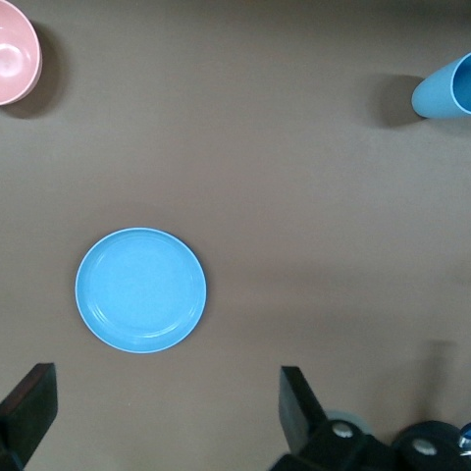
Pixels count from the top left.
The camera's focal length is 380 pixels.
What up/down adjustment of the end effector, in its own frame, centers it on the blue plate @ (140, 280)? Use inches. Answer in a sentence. Shift 2.3 inches down.
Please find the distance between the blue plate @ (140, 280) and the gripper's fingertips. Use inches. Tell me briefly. Approximately 17.3 inches.
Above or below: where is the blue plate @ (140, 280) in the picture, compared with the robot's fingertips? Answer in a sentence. In the picture, the blue plate @ (140, 280) is above the robot's fingertips.
